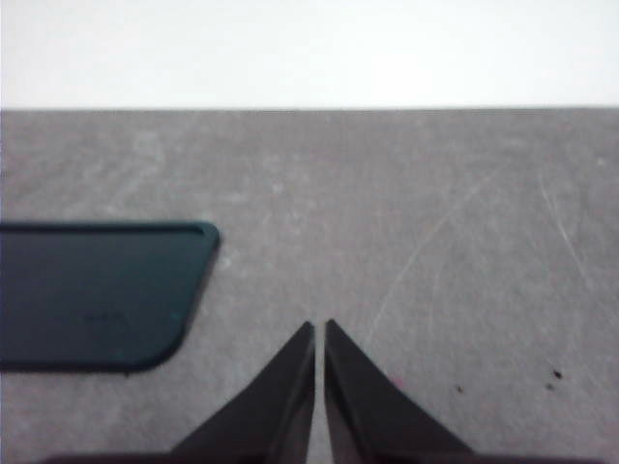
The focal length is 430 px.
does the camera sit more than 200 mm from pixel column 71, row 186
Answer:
yes
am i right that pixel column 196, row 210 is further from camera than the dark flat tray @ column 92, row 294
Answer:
yes
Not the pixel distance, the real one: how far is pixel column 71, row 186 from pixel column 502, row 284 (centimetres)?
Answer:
~43.8 cm
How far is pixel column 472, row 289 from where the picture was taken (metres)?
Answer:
~0.324 m
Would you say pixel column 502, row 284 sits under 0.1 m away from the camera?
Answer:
no
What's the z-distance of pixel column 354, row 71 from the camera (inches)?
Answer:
~26.0 in
